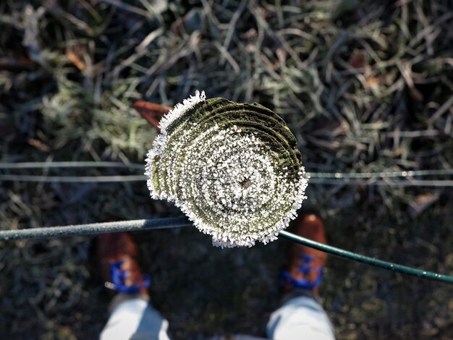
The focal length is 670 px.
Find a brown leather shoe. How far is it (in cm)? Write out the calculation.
Pixel: (305, 256)
Opposite edges: (299, 288), (312, 214)
Apparent size = sqrt((312 - 299)**2 + (288 - 214)**2) = 75 px
Actual size ~ 19.0 cm
Depth = focal length * actual size / apparent size = 670 * 19.0 / 75 = 169.7 cm
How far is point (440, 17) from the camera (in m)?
1.541
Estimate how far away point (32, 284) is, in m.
1.642
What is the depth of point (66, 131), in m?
1.529
